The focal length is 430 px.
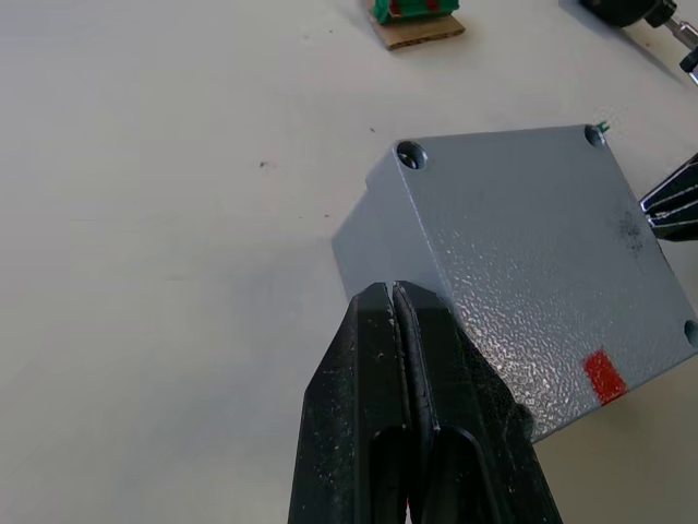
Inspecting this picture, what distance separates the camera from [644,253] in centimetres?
11.4

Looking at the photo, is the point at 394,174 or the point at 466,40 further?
the point at 466,40

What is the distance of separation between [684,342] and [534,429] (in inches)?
2.11

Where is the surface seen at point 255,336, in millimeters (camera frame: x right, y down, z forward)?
(-28, 22, 127)

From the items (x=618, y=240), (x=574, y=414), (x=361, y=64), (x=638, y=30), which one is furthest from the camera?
(x=638, y=30)

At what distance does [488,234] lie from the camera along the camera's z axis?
0.326 feet

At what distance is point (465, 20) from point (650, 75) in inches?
5.54

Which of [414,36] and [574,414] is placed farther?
[414,36]

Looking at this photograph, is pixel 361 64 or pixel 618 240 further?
pixel 361 64

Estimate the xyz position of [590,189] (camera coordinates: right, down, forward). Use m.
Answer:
(0.066, -0.019, 0.116)

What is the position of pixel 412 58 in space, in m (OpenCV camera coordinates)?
(0.029, -0.093, 0.196)

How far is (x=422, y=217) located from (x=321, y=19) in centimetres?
13.3

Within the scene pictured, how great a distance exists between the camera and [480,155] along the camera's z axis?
0.351 feet

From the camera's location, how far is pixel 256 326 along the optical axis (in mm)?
128

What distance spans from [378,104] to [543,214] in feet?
0.319

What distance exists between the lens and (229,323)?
0.412 ft

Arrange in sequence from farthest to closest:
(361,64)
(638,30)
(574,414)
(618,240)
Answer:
1. (638,30)
2. (361,64)
3. (618,240)
4. (574,414)

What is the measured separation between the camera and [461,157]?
105 mm

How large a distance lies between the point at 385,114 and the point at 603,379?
0.128 metres

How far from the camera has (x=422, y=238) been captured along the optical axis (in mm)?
95

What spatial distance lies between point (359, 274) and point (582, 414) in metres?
0.069

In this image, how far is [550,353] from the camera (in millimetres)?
94

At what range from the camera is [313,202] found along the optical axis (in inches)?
5.91
